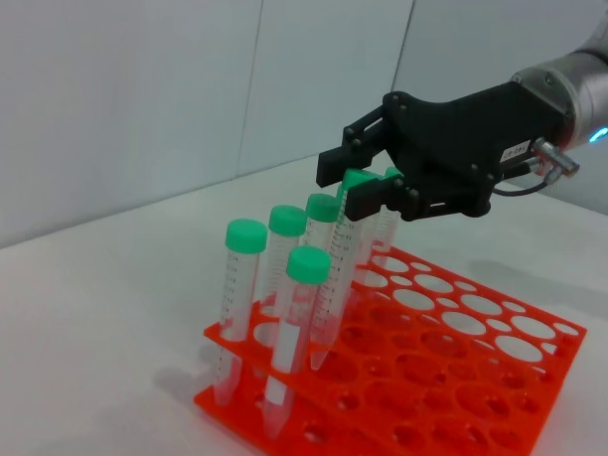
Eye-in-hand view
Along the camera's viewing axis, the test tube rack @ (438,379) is 33.5 centimeters out.
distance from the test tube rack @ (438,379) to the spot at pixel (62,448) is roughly 19.9 centimeters
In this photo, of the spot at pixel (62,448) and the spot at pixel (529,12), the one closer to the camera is the spot at pixel (62,448).
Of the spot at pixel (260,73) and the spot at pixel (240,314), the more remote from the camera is the spot at pixel (260,73).
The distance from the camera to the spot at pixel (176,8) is 53.8 centimeters.
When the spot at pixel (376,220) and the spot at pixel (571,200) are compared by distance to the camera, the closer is the spot at pixel (376,220).
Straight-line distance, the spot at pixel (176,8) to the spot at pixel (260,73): 15.7 centimeters.
